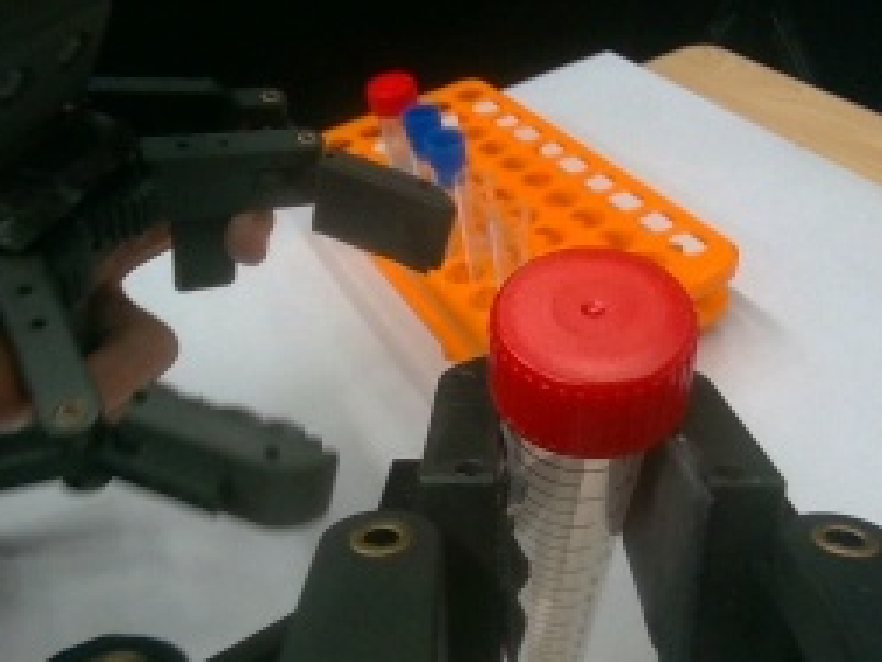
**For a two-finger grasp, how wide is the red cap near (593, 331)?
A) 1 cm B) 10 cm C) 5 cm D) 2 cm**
D

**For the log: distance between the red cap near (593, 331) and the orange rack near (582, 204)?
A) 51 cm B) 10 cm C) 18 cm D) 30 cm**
D

